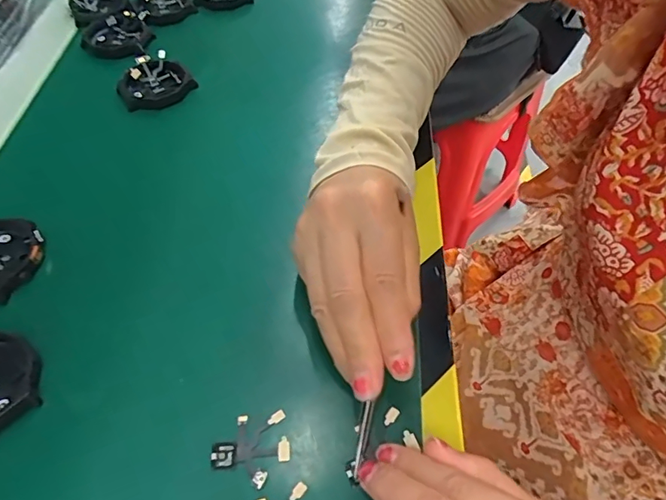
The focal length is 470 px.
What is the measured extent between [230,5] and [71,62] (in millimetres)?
146

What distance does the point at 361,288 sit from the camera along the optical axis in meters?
0.21

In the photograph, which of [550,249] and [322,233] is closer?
[322,233]

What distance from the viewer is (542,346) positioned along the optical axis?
0.34m

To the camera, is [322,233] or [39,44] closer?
[322,233]

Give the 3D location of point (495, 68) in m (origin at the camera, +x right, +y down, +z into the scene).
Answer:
(0.269, -0.301, 0.782)

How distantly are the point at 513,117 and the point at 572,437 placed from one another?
2.538 ft

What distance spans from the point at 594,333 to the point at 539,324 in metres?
0.07

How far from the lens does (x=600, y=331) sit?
26.3 cm

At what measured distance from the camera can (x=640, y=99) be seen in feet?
0.62

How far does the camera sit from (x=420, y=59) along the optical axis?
12.48 inches

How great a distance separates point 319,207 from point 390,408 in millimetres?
103

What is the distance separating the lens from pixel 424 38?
1.048ft

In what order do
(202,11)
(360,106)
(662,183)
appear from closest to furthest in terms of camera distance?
(662,183), (360,106), (202,11)

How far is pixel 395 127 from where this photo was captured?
28.0 centimetres

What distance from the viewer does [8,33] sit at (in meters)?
0.38

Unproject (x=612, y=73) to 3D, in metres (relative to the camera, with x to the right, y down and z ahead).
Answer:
(0.119, -0.075, 0.201)

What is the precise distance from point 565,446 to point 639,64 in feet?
0.77

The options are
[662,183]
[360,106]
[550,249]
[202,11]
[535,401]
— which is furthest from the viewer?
[202,11]

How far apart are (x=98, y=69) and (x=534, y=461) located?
44.0 cm

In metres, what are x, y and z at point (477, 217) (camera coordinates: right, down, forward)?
(0.336, -0.077, 1.104)

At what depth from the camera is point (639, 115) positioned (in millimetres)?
194

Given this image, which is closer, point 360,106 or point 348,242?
point 348,242
